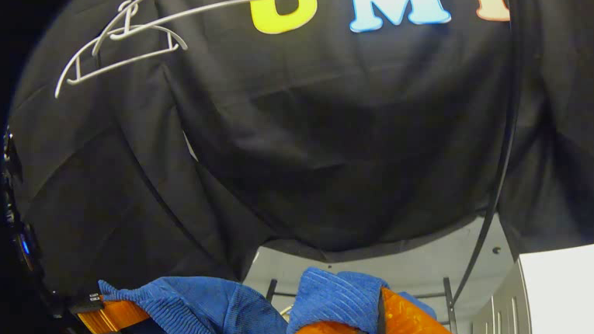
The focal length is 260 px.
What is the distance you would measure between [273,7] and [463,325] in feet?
5.321

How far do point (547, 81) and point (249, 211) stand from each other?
5.088 ft

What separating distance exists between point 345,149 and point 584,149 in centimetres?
93.0

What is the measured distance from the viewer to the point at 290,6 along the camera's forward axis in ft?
2.668

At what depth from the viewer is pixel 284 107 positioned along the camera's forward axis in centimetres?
96.5

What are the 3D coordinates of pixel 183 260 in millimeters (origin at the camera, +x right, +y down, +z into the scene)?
(-605, 498, 1078)

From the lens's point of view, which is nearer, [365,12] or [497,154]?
[365,12]

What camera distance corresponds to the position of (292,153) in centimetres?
102.5

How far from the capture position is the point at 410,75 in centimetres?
74.1

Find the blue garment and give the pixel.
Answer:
[331, 296]

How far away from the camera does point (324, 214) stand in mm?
1136

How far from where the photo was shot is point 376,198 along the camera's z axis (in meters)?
1.024

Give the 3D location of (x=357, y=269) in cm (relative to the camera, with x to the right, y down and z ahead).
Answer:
(25.2, 53.5, 102.8)

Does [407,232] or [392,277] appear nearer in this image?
[392,277]

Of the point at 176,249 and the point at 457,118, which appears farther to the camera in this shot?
the point at 176,249

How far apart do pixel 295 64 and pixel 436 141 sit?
0.643m

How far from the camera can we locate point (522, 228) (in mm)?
820

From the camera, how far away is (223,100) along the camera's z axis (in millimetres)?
1042
